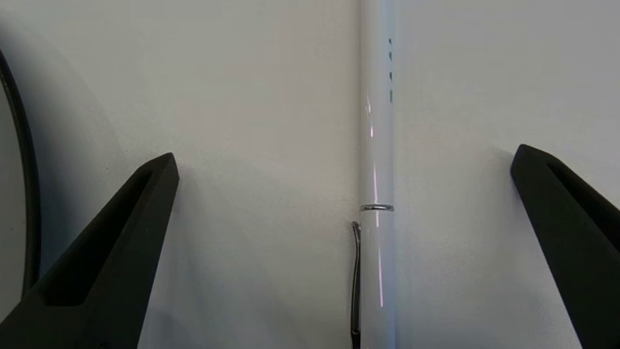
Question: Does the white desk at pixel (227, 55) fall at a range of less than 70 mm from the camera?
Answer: No.

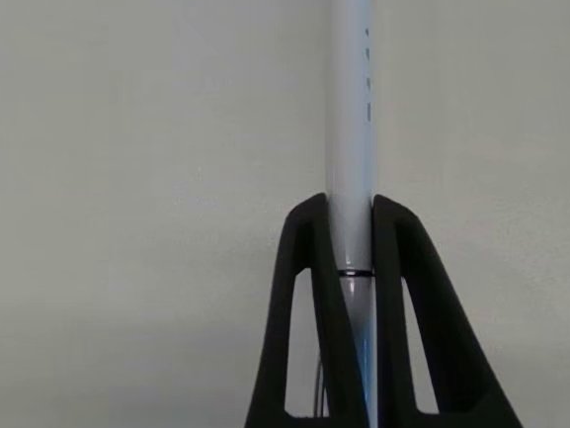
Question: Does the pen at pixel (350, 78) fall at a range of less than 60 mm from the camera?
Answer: No.

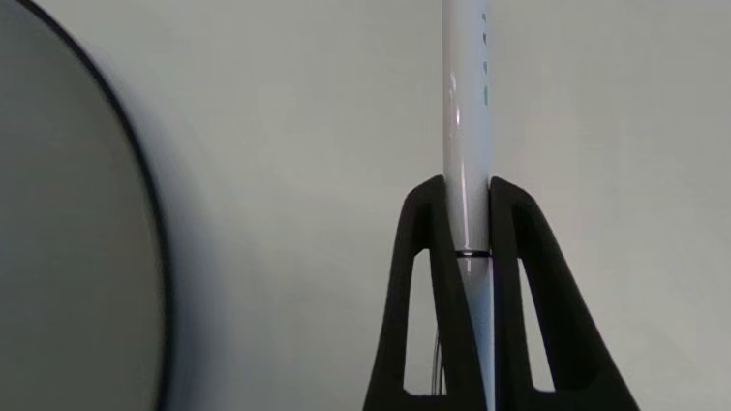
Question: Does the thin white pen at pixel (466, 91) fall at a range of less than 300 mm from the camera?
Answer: Yes.

